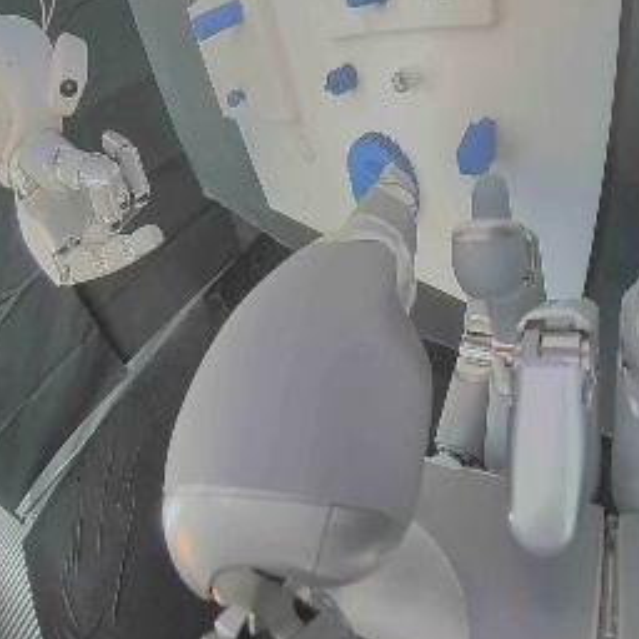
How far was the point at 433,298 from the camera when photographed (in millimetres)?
270

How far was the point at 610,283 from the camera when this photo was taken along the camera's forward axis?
5.29 inches

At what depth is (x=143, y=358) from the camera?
4.162ft

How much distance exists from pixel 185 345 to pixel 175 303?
26.0 cm

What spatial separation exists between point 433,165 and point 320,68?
0.10 metres

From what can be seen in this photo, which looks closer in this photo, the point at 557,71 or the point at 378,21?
the point at 557,71

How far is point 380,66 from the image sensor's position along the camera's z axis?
0.576ft

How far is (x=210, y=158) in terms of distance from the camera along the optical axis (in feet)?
1.87

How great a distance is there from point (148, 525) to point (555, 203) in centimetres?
105.2

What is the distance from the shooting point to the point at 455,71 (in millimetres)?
139

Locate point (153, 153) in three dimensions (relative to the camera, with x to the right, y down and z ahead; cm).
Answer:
(-59.4, -42.6, 107.6)

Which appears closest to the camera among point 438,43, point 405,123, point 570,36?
point 570,36

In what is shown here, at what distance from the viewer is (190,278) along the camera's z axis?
4.605 feet

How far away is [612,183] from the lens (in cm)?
10.8

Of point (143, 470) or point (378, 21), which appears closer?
point (378, 21)

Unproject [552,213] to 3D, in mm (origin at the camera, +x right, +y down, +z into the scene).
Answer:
(117, -43, 139)

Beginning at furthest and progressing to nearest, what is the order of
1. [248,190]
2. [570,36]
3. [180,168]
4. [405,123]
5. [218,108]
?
[180,168], [248,190], [218,108], [405,123], [570,36]

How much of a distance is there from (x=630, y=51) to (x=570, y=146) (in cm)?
4.5

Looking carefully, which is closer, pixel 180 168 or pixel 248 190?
pixel 248 190

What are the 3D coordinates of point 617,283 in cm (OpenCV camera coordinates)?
(15.6, -1.2, 13.0)

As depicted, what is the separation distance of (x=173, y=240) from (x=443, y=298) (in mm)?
1236

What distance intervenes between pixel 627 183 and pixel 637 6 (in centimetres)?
6.5

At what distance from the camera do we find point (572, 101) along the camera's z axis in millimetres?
100
